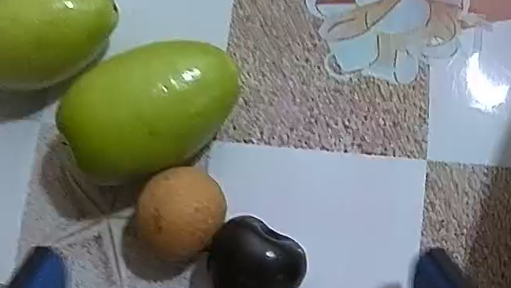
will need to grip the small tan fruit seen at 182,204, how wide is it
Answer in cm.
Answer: 2.3 cm
